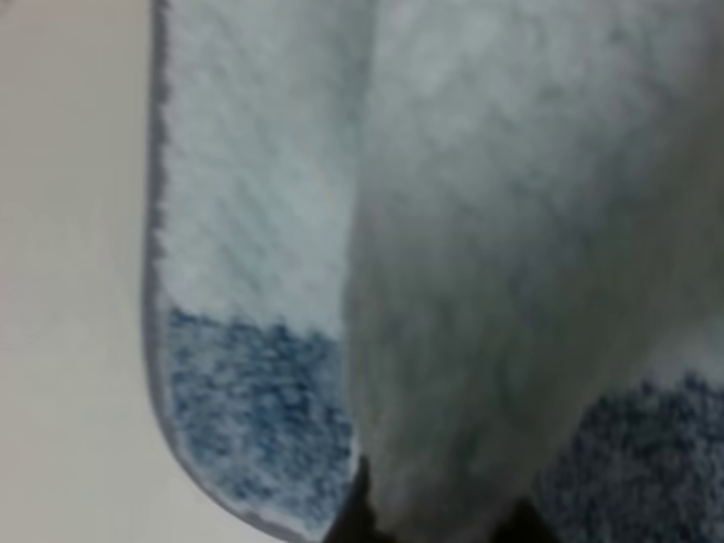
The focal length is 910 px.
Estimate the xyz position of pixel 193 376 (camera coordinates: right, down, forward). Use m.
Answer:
(-0.037, 0.023, 0.202)

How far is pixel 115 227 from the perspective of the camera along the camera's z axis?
0.208 metres

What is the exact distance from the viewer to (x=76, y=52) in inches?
8.02

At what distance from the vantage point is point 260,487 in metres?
0.205

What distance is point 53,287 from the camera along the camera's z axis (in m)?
0.215

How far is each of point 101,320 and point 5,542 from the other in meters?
0.067

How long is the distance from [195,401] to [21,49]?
3.41 inches

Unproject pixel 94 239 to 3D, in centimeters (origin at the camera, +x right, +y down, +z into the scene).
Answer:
(-6.1, -0.7, 21.0)

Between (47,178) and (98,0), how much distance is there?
4.1 centimetres

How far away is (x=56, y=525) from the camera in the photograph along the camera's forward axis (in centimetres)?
22.9

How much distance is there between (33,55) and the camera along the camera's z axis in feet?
0.676

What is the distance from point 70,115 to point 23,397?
0.069 m

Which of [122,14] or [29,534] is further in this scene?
[29,534]

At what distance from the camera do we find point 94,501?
0.226 metres

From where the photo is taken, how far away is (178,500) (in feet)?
0.719

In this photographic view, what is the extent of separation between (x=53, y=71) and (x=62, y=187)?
0.025 meters

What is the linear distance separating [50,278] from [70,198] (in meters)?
0.020

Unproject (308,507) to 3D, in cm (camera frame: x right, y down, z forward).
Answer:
(-1.2, 5.2, 20.2)

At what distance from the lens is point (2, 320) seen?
0.220 meters
